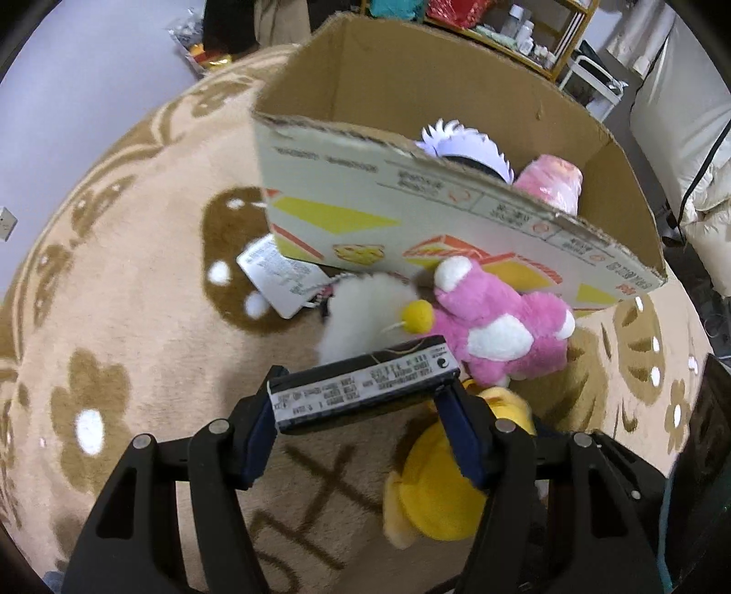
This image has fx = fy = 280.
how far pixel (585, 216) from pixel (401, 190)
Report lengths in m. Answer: 0.211
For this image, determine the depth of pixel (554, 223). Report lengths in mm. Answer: 89
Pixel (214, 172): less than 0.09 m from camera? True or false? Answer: false
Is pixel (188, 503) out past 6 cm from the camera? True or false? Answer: true
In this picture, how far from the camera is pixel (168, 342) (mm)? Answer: 148
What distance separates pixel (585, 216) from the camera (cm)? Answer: 18.6
